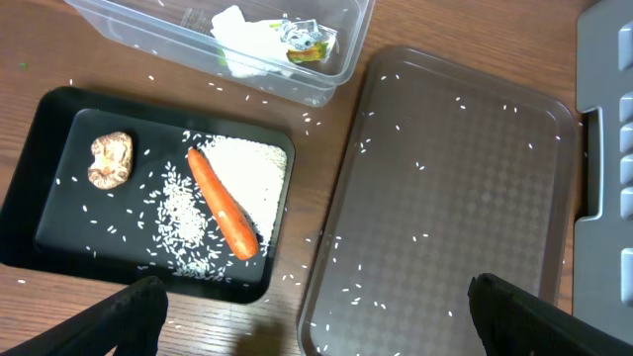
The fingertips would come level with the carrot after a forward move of 0.221 meters.
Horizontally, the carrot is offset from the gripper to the left.
